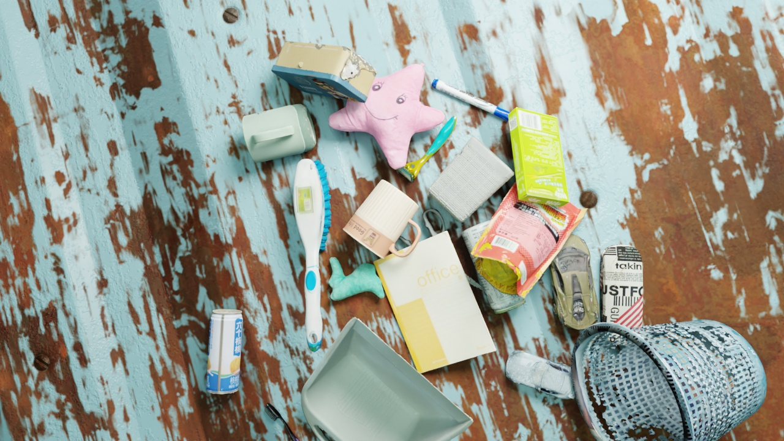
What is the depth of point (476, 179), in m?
0.874
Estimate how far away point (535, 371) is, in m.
0.902
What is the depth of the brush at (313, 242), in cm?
92.1
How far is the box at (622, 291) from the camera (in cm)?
90.9
